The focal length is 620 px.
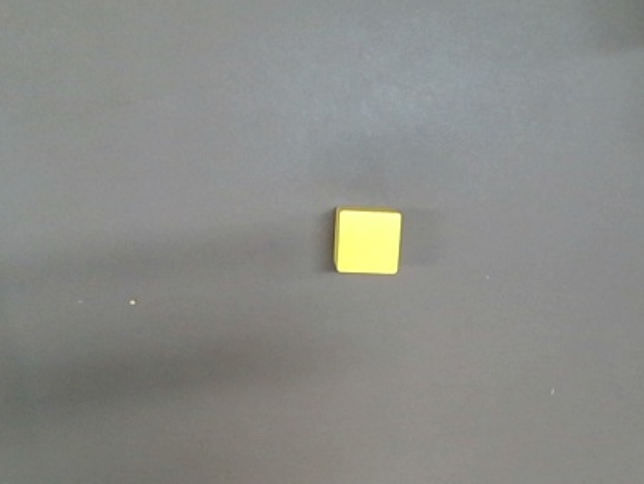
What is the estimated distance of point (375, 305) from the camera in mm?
550

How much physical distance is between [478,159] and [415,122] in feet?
0.206

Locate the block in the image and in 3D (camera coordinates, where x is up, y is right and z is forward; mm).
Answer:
(367, 241), at (0, 37, 500)

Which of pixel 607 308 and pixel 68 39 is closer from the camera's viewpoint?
pixel 68 39

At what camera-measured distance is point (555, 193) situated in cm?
53.9

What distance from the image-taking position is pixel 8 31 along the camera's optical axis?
51.1 centimetres

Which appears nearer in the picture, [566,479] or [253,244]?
[253,244]

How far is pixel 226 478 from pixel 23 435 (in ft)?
0.617

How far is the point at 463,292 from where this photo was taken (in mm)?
550

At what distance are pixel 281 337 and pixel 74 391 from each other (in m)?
0.192

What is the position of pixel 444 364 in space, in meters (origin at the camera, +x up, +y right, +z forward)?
(-0.112, 0.113, 0.559)

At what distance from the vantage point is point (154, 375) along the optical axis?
55.4cm

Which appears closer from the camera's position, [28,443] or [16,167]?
[16,167]

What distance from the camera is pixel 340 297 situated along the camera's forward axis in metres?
0.548

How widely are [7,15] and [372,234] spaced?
339mm

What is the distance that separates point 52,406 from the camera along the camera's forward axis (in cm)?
55.5

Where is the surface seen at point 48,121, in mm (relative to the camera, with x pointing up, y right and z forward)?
(99, -224, 522)

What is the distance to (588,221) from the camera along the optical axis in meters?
0.543
